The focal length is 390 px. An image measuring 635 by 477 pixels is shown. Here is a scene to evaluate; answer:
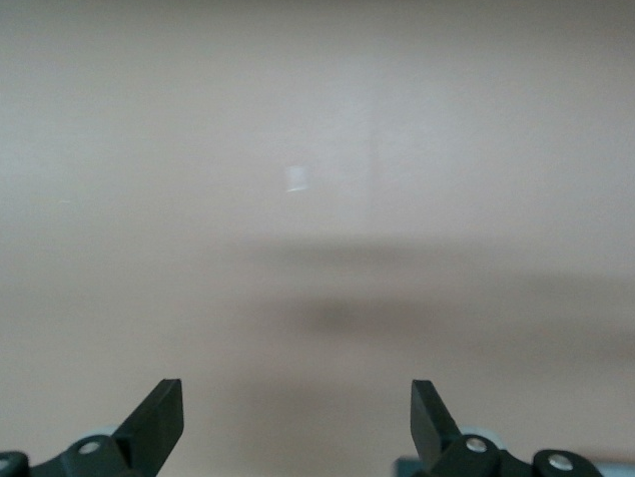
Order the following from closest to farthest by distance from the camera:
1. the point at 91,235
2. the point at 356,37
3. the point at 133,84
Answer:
1. the point at 356,37
2. the point at 133,84
3. the point at 91,235

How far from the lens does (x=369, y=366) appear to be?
0.518 meters

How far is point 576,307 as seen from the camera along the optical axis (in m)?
0.475

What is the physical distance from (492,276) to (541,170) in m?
0.139

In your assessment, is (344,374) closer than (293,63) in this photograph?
No

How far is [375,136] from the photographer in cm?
47.4

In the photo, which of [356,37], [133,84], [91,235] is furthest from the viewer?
[91,235]

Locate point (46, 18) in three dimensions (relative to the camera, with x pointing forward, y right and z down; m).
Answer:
(0.500, -0.346, -0.281)

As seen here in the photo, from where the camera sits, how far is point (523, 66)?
44.2cm

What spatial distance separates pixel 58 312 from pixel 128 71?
354 millimetres

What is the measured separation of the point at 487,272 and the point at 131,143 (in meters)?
0.488

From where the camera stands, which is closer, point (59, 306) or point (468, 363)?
point (468, 363)

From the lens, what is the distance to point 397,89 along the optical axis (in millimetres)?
462

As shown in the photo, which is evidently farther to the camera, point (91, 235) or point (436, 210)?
point (91, 235)

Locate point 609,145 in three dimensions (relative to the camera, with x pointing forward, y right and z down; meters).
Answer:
(0.444, 0.339, -0.108)

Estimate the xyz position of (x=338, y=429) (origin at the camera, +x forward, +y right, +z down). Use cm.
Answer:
(53.6, 2.9, 26.6)

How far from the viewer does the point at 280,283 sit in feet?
1.694

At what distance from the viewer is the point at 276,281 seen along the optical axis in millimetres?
517

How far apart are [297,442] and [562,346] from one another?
376 millimetres

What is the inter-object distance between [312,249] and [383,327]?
0.138 meters

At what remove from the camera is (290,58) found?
0.471 meters

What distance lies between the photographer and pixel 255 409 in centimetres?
54.6

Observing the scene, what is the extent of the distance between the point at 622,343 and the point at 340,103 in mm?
459
